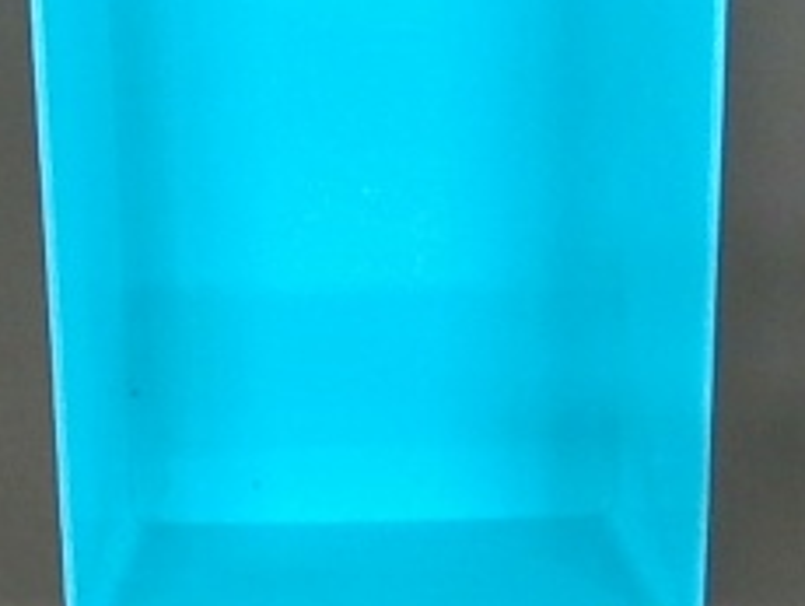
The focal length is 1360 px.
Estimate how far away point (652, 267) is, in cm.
55.5
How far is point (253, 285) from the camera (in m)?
0.58
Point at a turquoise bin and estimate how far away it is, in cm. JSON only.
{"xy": [379, 50], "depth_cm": 56.3}
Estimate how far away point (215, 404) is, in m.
0.59
